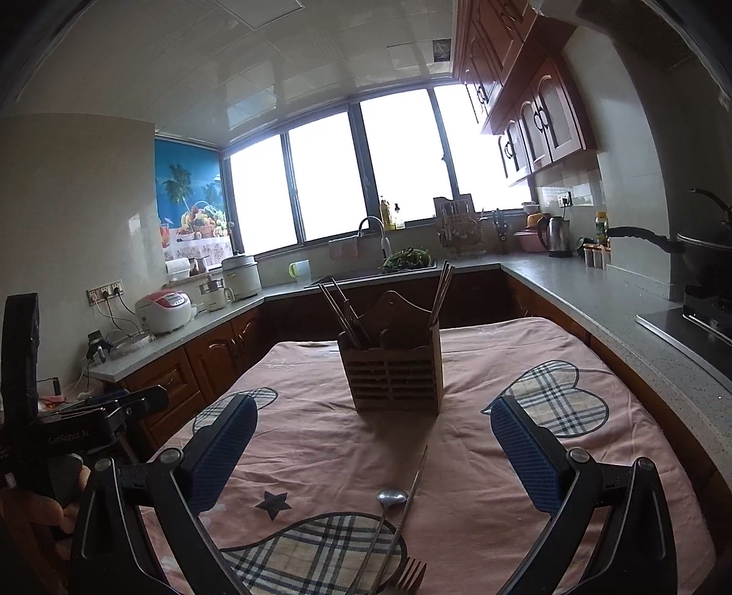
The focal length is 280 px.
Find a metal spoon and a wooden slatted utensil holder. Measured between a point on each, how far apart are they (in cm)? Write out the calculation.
Metal spoon: pixel (390, 499), depth ≈ 26.2 cm
Wooden slatted utensil holder: pixel (395, 375), depth ≈ 41.4 cm
Gap in the image plane ≈ 11.3 cm
Depth gap = 41.4 - 26.2 = 15.2 cm
Straight-line distance = √(gap in the image plane² + depth gap²) = √(11.3² + 15.2²) = 18.9 cm
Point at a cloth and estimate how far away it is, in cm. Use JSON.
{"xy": [474, 523], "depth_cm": 20.5}
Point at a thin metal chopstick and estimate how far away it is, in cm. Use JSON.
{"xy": [402, 519], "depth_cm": 23.2}
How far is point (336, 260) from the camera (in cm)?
209.6
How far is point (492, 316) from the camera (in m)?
1.425
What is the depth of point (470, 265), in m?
1.416
